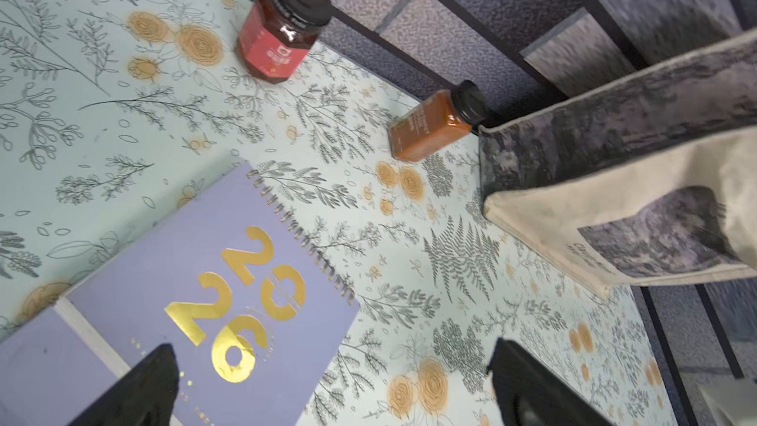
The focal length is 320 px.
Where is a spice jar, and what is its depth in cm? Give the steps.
Position in the image: (291, 9)
Opposite edges: (252, 6), (314, 43)
Apparent span = √((314 - 252)² + (43 - 6)²) = 72 px
True span ≈ 5.6 cm
Depth = focal length × true span / apparent span = 320 × 5.6 / 72 = 24.9 cm
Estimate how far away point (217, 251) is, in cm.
22.7
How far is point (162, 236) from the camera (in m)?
0.21
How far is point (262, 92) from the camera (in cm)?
31.0
